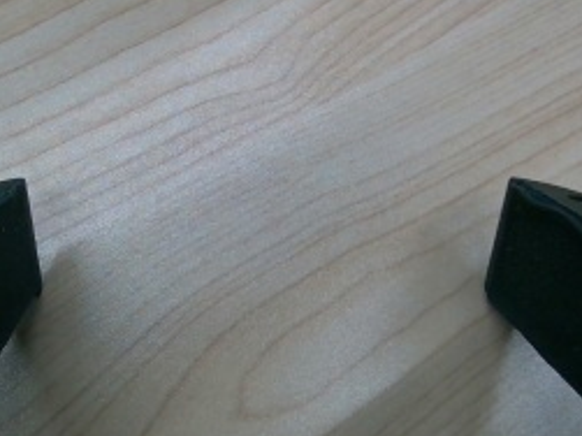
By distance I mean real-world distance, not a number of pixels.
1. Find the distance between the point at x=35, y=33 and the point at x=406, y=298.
about 10.5 centimetres
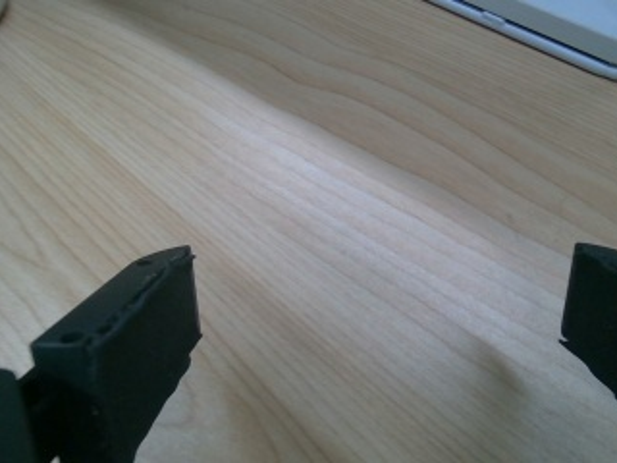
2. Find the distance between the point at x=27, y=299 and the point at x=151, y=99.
about 8.4 centimetres
